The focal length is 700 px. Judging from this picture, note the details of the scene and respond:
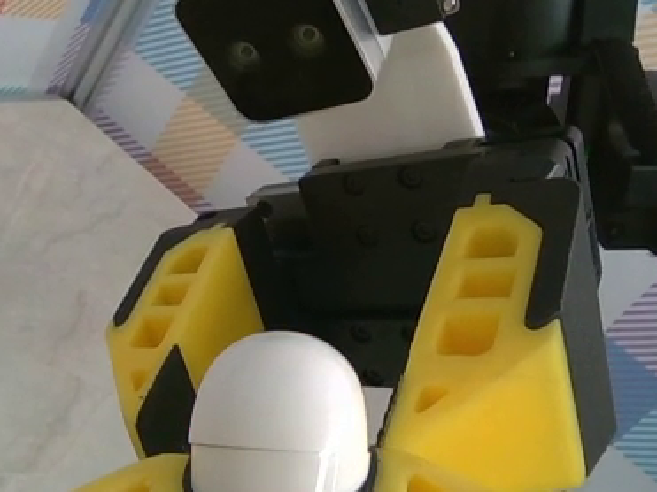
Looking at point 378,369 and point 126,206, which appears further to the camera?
point 126,206

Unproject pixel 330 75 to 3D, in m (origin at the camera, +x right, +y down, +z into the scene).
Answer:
(0.000, -0.040, 0.165)

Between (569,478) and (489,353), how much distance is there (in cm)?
2.8

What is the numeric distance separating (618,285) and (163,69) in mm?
561

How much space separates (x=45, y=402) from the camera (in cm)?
43.1

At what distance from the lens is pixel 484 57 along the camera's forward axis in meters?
0.228

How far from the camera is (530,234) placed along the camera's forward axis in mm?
139

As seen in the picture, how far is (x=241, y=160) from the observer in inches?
32.28

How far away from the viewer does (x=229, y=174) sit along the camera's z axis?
2.719 feet

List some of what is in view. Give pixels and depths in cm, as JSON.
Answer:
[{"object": "case", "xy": [275, 464], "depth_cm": 7.6}]

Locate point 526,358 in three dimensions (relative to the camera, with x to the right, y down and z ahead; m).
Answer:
(0.033, 0.019, 0.118)

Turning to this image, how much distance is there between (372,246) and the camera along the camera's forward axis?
7.60 inches

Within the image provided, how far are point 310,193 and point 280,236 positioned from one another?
0.027m

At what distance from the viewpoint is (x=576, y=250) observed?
0.136 m

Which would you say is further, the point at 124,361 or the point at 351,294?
the point at 351,294

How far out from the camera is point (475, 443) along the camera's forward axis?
0.118 meters

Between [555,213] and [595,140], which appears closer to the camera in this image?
[555,213]

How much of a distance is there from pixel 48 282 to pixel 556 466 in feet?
1.547
